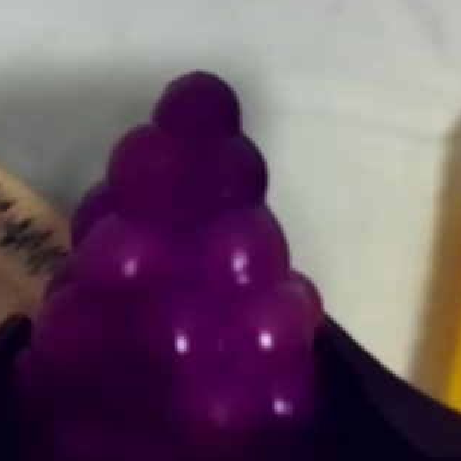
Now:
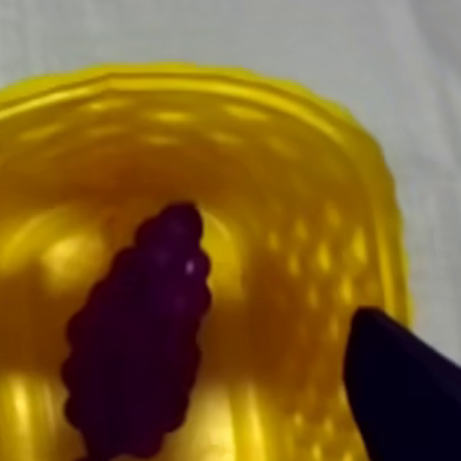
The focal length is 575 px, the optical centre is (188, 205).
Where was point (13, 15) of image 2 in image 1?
out of view
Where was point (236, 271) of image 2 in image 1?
out of view
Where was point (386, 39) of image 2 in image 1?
out of view
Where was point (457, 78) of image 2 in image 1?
out of view
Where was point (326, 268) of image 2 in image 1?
out of view
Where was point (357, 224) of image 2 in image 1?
out of view
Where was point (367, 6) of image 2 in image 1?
out of view
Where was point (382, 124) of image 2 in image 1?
out of view
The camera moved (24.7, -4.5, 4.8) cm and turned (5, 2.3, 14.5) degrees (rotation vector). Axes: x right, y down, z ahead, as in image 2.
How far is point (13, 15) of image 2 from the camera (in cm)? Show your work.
Same point in image 1: out of view, so can't triangulate
Estimated depth ≈ 28.5 cm
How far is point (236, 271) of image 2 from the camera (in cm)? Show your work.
Same point in image 1: out of view, so can't triangulate
Estimated depth ≈ 27.2 cm
